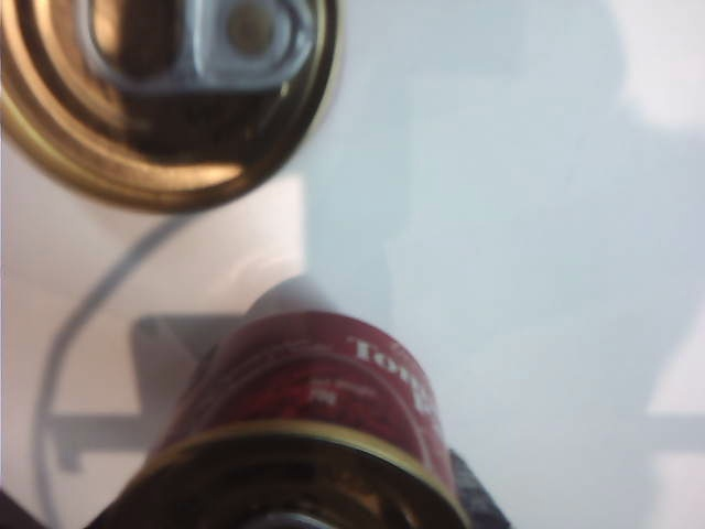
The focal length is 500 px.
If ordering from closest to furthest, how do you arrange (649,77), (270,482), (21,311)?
(270,482), (649,77), (21,311)

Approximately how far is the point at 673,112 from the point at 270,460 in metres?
0.101

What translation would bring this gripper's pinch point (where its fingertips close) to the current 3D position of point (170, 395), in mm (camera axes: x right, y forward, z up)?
(-39, 32, 4)

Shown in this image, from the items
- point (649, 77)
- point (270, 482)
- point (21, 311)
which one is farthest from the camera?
point (21, 311)

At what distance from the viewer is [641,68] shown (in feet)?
0.325

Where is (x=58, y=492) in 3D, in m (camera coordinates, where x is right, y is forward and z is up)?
(-0.084, 0.140, -0.064)

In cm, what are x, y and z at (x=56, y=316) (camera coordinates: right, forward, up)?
(-7.3, 12.1, -1.3)

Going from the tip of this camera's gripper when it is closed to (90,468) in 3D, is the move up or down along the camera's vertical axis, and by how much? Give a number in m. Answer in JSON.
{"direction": "down", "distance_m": 0.019}

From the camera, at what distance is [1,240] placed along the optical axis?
0.375 feet

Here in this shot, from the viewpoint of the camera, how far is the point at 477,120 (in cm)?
10.3

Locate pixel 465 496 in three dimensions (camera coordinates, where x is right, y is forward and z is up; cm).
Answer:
(1.8, 8.4, -3.9)

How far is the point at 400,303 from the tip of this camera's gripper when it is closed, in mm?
40

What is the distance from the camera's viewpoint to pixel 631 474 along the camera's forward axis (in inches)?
5.28

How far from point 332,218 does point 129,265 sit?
4.8 centimetres

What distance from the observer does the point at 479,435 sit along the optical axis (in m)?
0.131

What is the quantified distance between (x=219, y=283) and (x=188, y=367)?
25mm

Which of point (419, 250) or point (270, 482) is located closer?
point (270, 482)

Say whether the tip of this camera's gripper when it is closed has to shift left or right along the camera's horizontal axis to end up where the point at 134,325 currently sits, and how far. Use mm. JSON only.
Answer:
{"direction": "left", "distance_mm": 45}

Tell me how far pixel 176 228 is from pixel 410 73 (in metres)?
0.061

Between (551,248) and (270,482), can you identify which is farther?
(551,248)

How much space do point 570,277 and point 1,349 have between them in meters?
0.138

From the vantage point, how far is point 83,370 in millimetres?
126

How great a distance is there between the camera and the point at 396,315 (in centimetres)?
11.9

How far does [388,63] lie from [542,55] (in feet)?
0.099

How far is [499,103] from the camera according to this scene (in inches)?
4.01

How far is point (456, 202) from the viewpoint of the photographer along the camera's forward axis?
0.109 m

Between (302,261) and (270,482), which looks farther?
(302,261)
